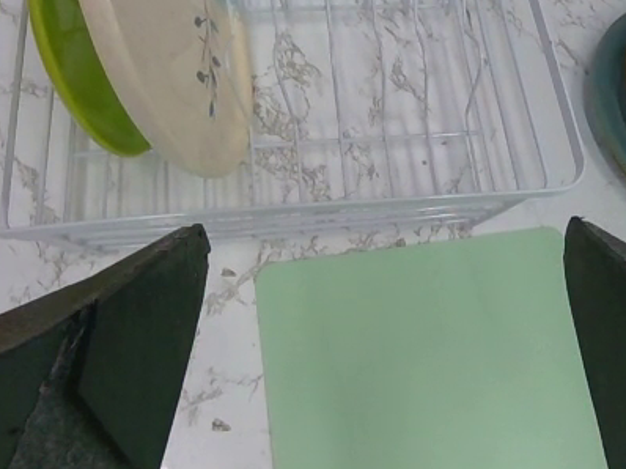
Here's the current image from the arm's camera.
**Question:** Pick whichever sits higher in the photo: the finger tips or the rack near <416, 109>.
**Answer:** The rack near <416, 109> is higher in the photo.

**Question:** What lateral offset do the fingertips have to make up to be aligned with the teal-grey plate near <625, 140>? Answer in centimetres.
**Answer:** About 17.6 cm right.

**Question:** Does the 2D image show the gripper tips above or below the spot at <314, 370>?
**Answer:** In the 2D image, the gripper tips are above the spot at <314, 370>.

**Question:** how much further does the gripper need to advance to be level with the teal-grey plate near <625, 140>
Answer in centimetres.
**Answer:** Approx. 22.3 cm.

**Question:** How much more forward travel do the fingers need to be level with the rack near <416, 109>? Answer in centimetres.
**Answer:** 24.7 cm or so.

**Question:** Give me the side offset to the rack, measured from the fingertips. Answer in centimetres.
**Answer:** 2.1 cm right to line up with the rack.

